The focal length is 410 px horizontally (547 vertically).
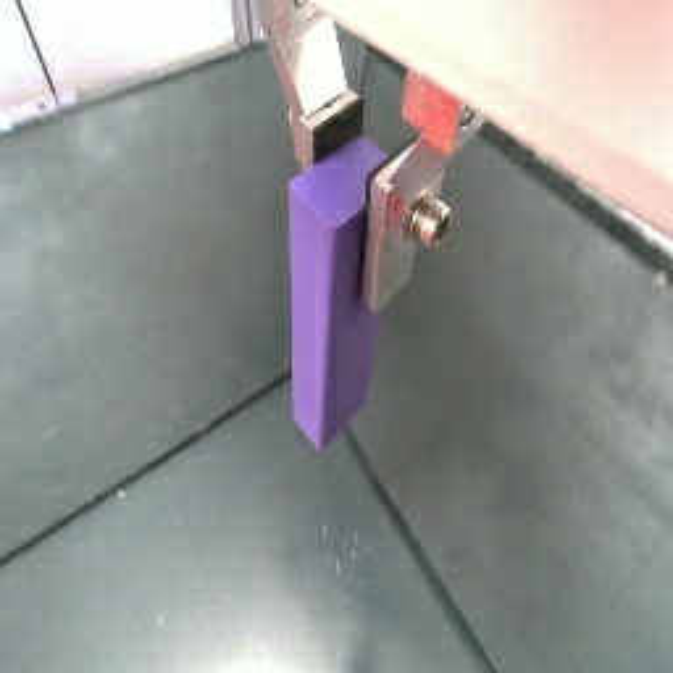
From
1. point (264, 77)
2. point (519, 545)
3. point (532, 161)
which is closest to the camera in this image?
point (519, 545)

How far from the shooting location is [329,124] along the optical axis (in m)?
0.134

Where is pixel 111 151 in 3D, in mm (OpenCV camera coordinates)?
(-167, -109, 314)

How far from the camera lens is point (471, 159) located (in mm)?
314

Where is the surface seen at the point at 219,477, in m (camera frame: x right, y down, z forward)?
(-0.090, 0.085, 0.338)

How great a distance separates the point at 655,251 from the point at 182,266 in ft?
1.082

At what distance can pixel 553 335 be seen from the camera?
263 mm

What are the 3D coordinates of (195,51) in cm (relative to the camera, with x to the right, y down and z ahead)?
(-26.3, -42.9, 80.9)

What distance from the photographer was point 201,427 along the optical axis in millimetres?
352

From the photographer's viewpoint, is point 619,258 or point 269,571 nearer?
point 619,258

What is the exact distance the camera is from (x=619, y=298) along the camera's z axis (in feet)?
0.804

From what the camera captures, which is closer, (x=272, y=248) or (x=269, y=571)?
(x=269, y=571)

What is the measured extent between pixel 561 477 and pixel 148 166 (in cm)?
33.8

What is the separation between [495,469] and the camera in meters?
0.274

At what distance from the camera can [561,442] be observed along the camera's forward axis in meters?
0.253

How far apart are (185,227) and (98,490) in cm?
17.1

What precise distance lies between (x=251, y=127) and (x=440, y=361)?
0.713 ft

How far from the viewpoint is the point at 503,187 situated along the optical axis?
0.295m

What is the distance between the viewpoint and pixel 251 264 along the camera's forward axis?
1.184 feet

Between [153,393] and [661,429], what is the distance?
0.345m

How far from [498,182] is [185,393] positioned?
27.6 cm

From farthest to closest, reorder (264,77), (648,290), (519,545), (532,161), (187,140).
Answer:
(264,77) → (187,140) → (532,161) → (519,545) → (648,290)

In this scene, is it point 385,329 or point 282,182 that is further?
point 282,182
